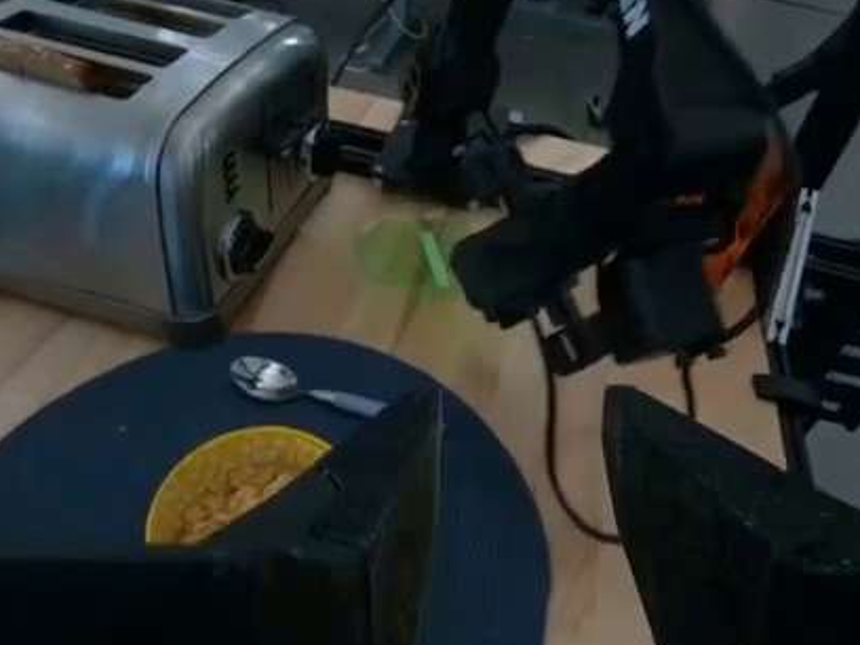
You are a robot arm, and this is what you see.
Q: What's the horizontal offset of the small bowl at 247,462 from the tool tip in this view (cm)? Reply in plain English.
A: Roughly 15.4 centimeters to the left for the small bowl at 247,462.
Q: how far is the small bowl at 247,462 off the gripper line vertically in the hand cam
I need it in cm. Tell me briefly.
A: Estimate: 19.0 centimeters down.
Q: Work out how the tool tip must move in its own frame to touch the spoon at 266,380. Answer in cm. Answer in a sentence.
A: It's 16.6 centimeters to the left, 17.6 centimeters down and 36.9 centimeters forward.
